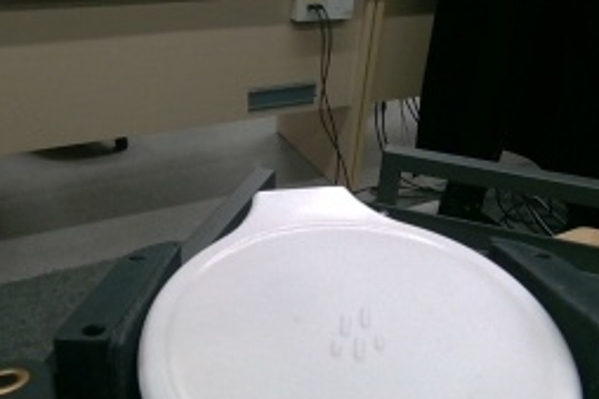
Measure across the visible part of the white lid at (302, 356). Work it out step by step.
Physical size ≈ 5.9 cm
Edges: (140, 356), (569, 356)
Size in pixels = 569 - 140 = 429 px
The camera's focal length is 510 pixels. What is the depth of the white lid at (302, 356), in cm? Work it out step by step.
Distance from the camera = focal length · physical size / size in pixels = 510 · 5.9 / 429 = 7.0 cm
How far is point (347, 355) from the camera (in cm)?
6.9
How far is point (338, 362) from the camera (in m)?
0.068
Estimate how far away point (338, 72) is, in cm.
160.1
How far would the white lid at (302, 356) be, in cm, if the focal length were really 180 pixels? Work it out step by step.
Distance from the camera = focal length · physical size / size in pixels = 180 · 5.9 / 429 = 2.5 cm
